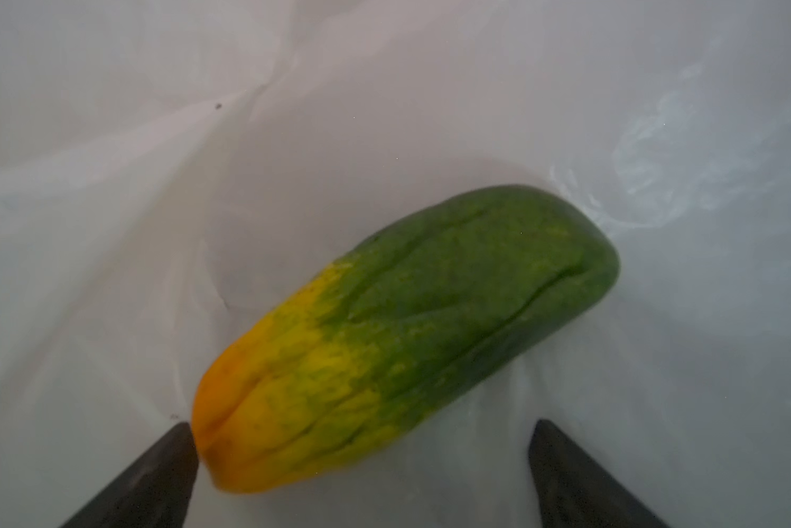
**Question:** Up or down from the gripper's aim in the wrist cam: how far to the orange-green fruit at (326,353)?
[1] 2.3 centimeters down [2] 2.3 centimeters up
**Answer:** 2

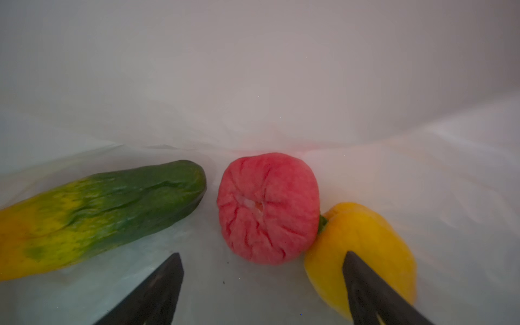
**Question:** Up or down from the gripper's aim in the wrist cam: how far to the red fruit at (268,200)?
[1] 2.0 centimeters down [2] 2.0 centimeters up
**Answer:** 2

